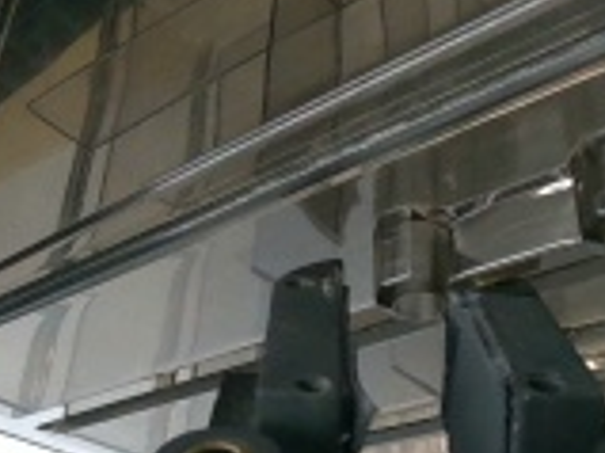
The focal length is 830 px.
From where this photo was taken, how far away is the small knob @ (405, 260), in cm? I'd say 8.3 cm.
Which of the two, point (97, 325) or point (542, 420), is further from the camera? Looks like point (97, 325).
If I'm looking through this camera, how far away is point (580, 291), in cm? Around 9.0 cm.
